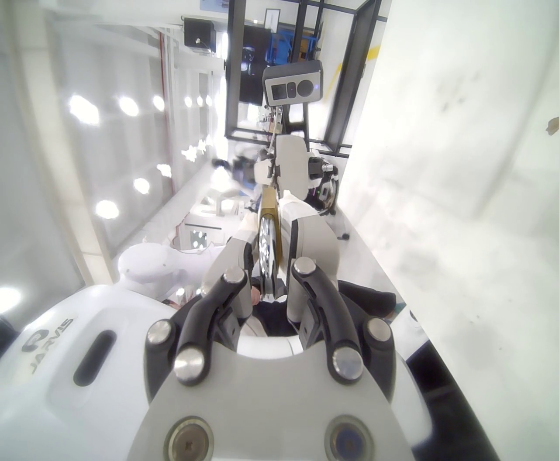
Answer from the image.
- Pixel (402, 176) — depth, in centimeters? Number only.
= 33.7
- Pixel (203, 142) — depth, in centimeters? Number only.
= 566.3
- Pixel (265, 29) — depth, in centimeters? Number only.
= 294.5
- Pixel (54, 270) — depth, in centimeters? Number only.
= 332.3
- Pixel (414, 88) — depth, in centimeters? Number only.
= 32.1
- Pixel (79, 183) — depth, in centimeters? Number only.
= 314.4
